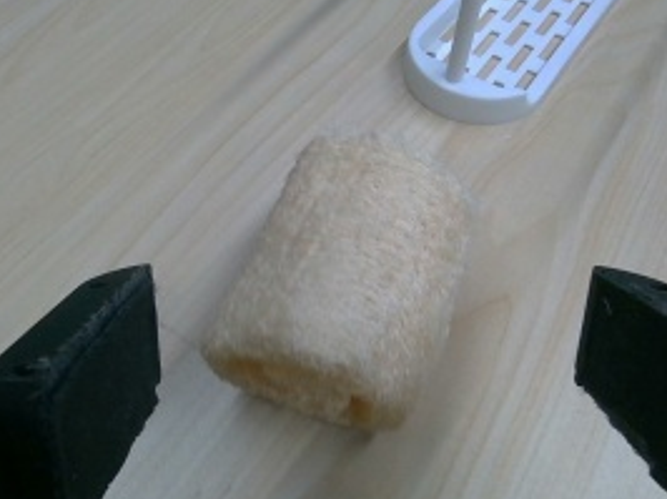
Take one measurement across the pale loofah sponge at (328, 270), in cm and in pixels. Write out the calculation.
True size ≈ 5.9 cm
Edge pixels: (261, 235), (448, 332)
Apparent size = √((448 - 261)² + (332 - 235)²) = 211 px
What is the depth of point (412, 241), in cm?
14.8
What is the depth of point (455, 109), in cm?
23.8
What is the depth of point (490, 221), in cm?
21.5
